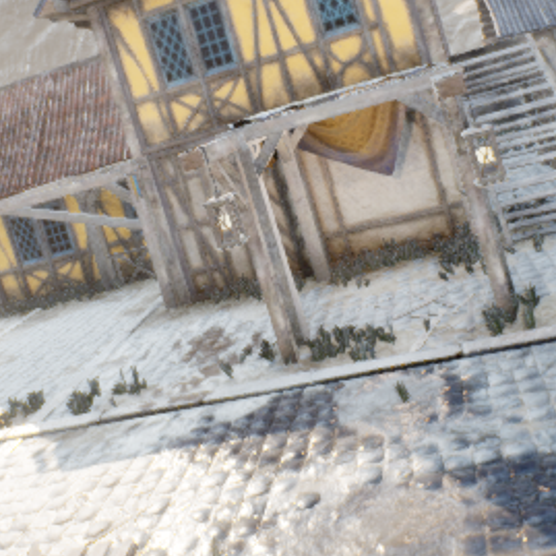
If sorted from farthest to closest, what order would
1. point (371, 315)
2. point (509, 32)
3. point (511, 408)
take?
point (509, 32)
point (371, 315)
point (511, 408)

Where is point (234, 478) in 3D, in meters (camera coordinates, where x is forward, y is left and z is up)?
(6.62, 0.42, -1.79)

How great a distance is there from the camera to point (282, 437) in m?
7.09

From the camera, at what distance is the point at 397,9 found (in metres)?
10.5

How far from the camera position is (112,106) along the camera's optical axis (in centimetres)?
1610

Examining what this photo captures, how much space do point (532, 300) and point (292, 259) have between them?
4.94 meters

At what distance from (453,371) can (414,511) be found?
7.24 feet

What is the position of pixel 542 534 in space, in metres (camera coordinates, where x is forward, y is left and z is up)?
(4.85, -1.74, -1.63)

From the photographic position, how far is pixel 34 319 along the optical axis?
15.7m

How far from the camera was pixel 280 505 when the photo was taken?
19.7ft

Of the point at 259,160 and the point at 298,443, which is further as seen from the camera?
the point at 259,160

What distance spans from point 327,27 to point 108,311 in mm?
7541

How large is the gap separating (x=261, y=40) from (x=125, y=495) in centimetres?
757

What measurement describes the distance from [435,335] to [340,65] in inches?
202

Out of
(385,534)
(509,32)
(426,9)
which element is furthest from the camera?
(509,32)

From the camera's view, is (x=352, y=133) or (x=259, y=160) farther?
(x=352, y=133)

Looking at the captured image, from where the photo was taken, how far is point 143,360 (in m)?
10.6

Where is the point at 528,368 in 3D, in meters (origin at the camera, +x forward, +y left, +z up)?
(6.92, -2.46, -0.82)

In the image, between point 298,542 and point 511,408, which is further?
point 511,408

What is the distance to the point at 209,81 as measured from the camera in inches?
451

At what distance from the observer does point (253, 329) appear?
34.3ft

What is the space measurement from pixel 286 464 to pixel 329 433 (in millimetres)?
562

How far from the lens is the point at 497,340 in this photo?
7.57 meters
